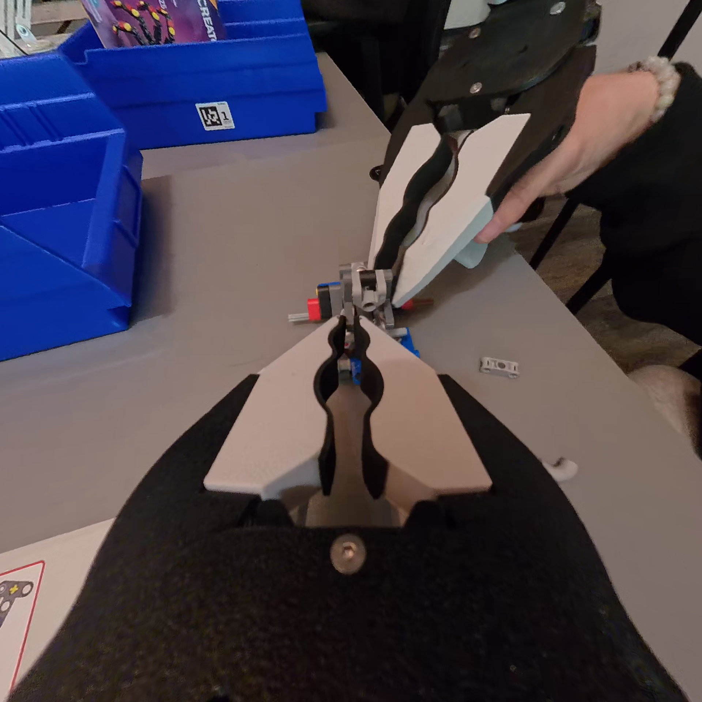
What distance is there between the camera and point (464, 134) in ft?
0.565

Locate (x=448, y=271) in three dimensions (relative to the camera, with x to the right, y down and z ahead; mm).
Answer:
(79, -65, 240)

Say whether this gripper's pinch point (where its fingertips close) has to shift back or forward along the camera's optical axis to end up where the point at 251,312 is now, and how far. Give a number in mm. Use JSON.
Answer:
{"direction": "forward", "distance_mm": 69}

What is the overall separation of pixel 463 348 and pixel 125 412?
22.2cm

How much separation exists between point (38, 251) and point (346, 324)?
156 millimetres

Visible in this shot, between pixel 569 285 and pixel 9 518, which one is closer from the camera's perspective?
pixel 9 518

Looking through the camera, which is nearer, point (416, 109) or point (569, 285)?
point (416, 109)

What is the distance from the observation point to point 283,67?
35.6cm

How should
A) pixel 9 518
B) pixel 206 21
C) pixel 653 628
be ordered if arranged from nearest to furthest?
pixel 653 628 < pixel 9 518 < pixel 206 21

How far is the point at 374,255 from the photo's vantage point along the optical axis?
16.2 cm

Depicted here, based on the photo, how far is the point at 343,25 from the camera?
22.17 inches

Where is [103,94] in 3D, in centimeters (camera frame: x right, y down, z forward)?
(-29.8, -30.9, 35.5)

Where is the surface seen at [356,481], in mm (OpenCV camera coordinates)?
(3, 71, 160)

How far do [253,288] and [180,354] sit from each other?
0.073 metres

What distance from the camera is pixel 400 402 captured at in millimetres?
86

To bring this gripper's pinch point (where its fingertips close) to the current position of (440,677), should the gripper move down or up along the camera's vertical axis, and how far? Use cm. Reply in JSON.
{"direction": "down", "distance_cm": 5.7}

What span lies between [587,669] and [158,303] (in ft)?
0.898

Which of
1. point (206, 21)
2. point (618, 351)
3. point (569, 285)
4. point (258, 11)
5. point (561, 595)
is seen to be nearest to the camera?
point (561, 595)

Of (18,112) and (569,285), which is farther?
(569,285)

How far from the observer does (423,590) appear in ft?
0.150

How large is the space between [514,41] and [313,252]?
171mm

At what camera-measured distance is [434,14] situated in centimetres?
64.7

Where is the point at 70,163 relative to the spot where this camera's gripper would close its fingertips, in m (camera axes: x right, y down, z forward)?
(-0.261, -0.159, 0.121)

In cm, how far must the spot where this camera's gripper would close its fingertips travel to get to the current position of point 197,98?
42.3

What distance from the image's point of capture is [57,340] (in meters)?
0.202

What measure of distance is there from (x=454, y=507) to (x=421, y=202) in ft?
0.554

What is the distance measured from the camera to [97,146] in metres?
0.268
